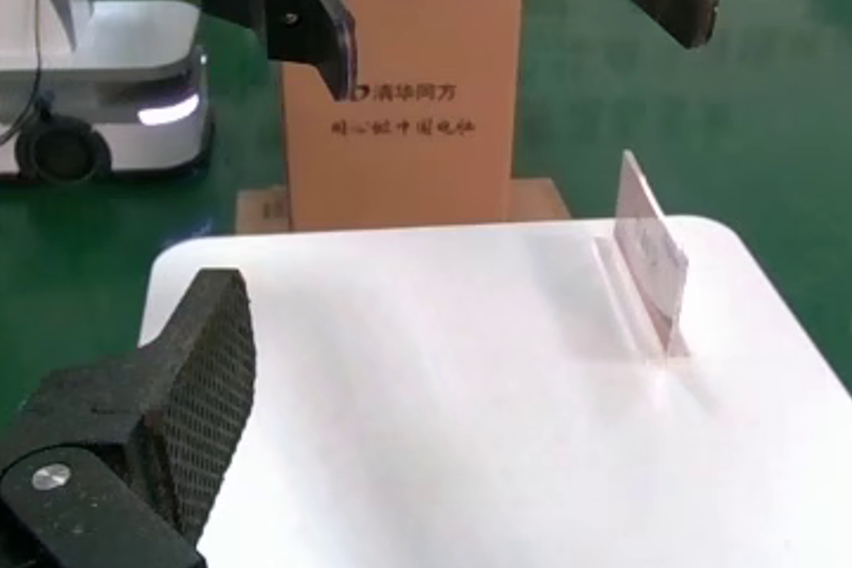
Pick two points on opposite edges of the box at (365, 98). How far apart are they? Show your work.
Physical size ~ 34.5 cm
Opposite edges: (283, 102), (515, 91)
Size in the image = sqrt((515 - 283)**2 + (102 - 91)**2) = 232 px
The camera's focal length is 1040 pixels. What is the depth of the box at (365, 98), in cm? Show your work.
Depth = focal length * physical size / size in the image = 1040 * 34.5 / 232 = 154.7 cm
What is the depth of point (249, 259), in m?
0.938
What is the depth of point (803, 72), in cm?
292.2
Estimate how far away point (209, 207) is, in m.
1.967
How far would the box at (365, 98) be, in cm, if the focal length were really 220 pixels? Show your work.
Depth = focal length * physical size / size in the image = 220 * 34.5 / 232 = 32.7 cm
